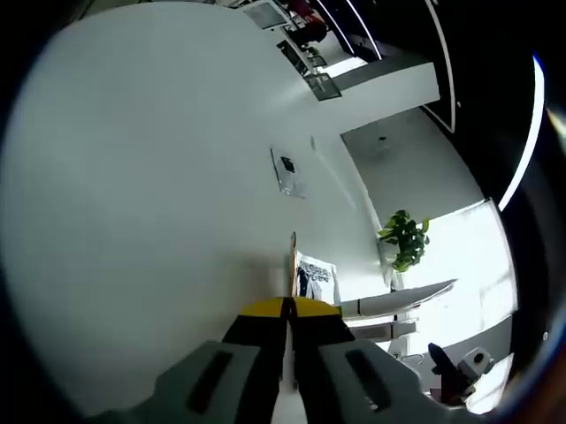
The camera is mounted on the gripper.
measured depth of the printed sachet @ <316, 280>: 0.21 m
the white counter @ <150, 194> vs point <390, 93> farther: Point <390, 93>
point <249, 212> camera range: 0.16 m
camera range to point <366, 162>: 3.06 m
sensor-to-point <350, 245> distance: 0.42 m
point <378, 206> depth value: 2.63 m
